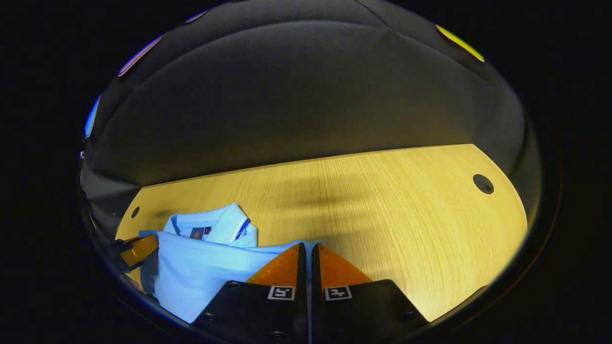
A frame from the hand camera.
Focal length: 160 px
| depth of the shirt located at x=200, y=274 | 12cm |
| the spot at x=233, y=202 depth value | 20cm |
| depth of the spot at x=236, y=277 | 12cm |
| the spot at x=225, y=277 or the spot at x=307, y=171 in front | the spot at x=225, y=277 |
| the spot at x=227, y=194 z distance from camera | 24cm |
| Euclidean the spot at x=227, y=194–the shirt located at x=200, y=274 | 16cm |
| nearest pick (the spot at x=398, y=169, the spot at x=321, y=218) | the spot at x=321, y=218 |
